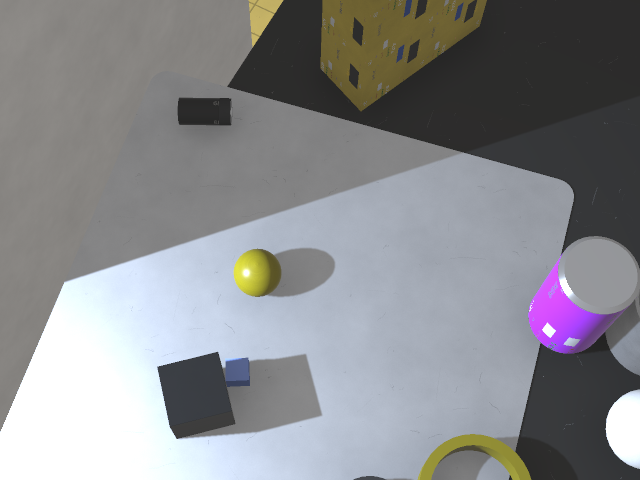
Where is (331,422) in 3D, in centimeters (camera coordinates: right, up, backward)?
(1.0, -15.8, -88.1)

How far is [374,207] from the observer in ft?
3.144

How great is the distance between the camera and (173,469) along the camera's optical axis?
864 millimetres

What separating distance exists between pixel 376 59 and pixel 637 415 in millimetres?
381

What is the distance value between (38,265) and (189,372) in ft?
1.870

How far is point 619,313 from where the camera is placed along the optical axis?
2.654 feet

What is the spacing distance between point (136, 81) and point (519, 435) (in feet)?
2.434

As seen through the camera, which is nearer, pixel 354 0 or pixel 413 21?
pixel 354 0

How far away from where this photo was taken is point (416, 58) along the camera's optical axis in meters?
0.988

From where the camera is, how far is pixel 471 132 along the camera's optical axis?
3.252 ft

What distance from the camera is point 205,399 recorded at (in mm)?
834

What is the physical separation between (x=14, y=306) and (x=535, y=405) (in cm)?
73.6

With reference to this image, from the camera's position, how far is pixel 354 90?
977mm

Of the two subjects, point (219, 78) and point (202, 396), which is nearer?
point (202, 396)

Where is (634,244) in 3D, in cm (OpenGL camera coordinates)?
(29.3, -0.4, -95.0)

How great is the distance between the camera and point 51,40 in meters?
1.103

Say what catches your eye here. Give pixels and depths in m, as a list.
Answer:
- battery [205, 111]: 0.966 m
- can [584, 294]: 0.800 m
